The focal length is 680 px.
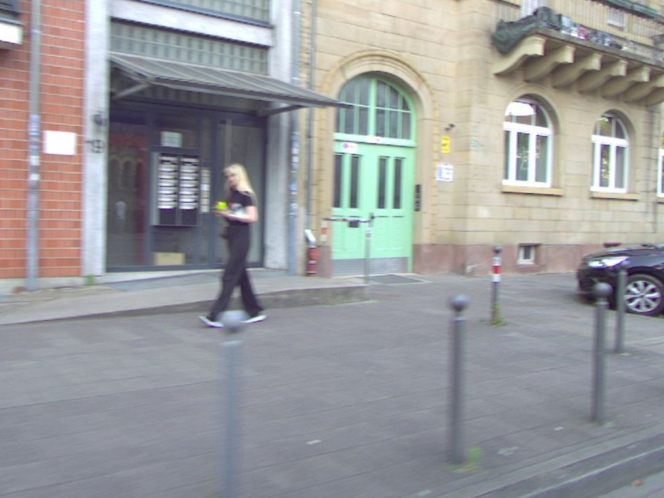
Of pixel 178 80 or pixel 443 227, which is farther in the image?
pixel 443 227

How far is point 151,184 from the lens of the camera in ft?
32.8

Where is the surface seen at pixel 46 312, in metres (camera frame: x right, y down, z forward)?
(-3.02, 0.66, 6.87)

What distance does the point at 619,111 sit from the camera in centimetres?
1773

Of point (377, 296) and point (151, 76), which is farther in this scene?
point (377, 296)

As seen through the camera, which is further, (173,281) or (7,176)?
(173,281)

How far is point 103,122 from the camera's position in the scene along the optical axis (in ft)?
29.8

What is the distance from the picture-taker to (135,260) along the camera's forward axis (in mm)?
11530

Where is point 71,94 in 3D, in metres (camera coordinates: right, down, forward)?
(-3.52, -2.01, 8.76)

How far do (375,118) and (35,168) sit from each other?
8.15m

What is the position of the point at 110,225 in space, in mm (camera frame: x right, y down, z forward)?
(-3855, -400, 11424)

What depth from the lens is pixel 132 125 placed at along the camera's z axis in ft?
37.7

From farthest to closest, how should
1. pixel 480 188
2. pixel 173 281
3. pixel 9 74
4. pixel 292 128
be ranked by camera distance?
pixel 480 188, pixel 292 128, pixel 173 281, pixel 9 74

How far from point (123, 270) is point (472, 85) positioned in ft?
25.6

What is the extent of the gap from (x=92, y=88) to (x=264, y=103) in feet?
10.2

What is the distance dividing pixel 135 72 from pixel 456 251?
787 centimetres

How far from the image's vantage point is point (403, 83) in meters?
13.4

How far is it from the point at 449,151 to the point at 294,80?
433 centimetres

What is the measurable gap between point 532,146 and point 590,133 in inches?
72.3

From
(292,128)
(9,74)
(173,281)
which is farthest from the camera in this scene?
(292,128)

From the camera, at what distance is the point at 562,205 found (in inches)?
624

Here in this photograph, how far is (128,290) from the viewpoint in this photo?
8.52 meters

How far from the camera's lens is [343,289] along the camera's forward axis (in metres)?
9.56
